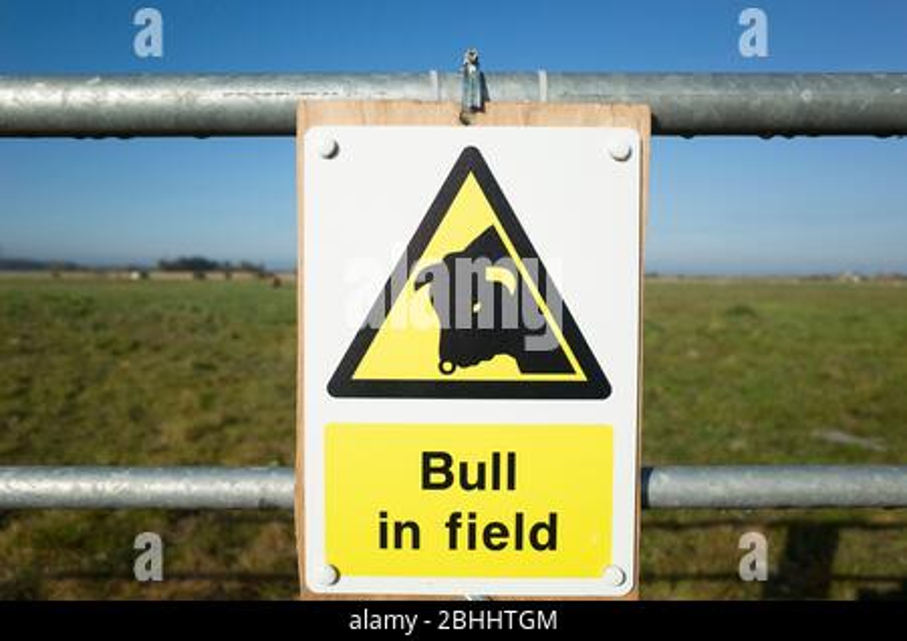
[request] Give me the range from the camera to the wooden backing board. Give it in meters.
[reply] roughly 0.633 metres
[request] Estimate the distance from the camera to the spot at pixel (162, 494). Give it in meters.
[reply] roughly 0.641 metres
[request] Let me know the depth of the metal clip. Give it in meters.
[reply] roughly 0.626 metres
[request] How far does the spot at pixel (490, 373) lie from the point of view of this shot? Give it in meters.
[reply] roughly 0.635 metres
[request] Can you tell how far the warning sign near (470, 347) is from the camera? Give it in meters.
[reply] roughly 0.636 metres
